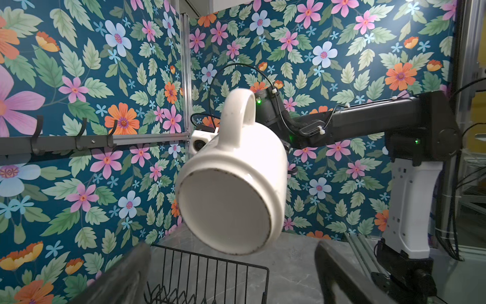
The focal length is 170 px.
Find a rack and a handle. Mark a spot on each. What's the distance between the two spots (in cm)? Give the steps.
Rack: at (196, 269), depth ≈ 55.7 cm
Handle: at (238, 110), depth ≈ 11.3 cm
Difference in the image plane ≈ 40.6 cm
Depth difference = 55.7 − 11.3 = 44.4 cm
Straight-line distance = √(difference in the image plane² + depth difference²) = √(40.6² + 44.4²) = 60.2 cm
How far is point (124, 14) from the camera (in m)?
0.519
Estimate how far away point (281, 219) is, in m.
0.111
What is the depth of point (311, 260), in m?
0.597
